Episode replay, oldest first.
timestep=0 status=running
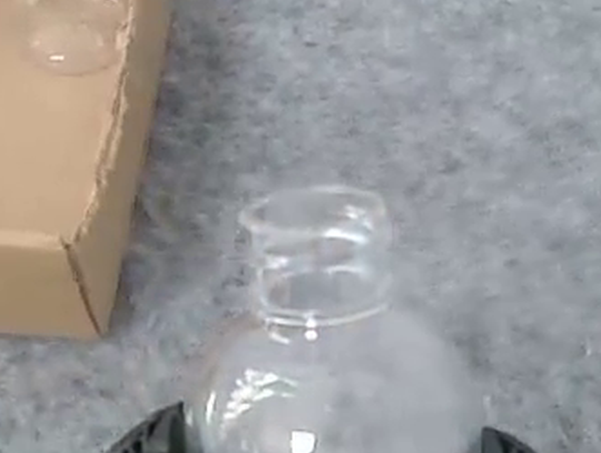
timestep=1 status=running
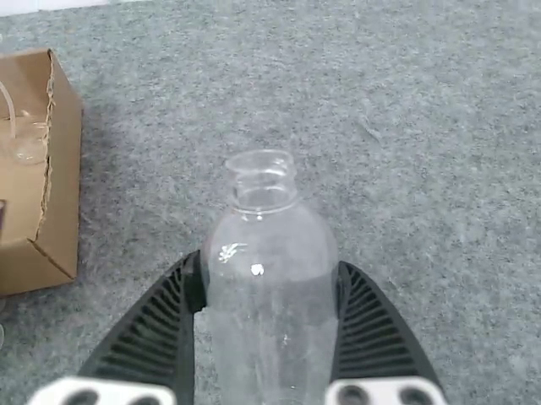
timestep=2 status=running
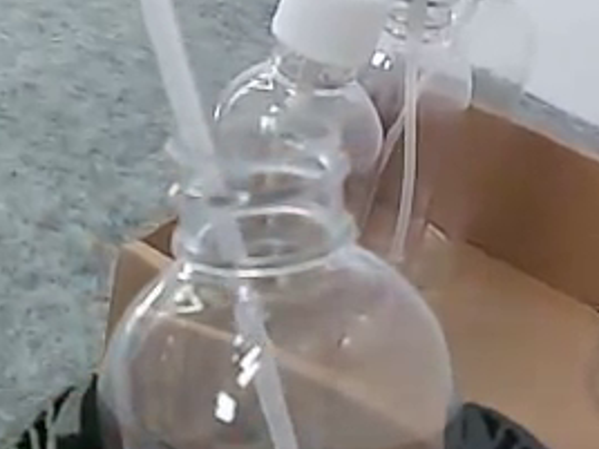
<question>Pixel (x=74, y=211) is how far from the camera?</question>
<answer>13.9 inches.</answer>
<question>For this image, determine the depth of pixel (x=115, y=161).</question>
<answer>14.9 inches.</answer>
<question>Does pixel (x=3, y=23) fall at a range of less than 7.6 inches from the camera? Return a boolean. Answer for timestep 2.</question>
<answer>False</answer>
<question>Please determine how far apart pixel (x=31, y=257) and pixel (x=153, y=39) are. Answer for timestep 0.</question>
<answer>3.9 inches.</answer>
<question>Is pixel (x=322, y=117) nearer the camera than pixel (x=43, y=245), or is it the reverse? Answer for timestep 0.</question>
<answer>Pixel (x=43, y=245).</answer>
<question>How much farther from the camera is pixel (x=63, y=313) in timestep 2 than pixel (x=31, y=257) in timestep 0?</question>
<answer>4.7 inches.</answer>
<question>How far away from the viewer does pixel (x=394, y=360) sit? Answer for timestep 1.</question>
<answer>3.4 inches.</answer>
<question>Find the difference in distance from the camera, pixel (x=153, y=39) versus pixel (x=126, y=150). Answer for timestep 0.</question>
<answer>1.4 inches.</answer>
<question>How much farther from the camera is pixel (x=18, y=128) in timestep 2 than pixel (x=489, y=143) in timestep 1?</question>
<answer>4.1 inches.</answer>
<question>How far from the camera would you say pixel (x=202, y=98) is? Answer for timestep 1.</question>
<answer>12.1 inches.</answer>
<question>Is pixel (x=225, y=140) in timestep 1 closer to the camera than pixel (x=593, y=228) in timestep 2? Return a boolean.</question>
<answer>True</answer>
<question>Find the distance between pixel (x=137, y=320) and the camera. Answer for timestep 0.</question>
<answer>9.5 inches.</answer>
